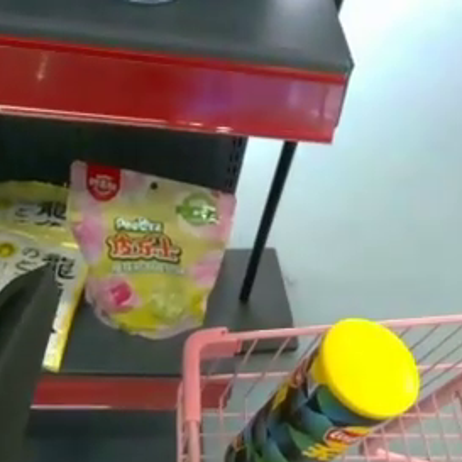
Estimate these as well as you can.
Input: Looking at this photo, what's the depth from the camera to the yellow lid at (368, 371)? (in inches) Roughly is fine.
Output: 14in
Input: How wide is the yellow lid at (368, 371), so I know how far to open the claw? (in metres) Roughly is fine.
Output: 0.07m
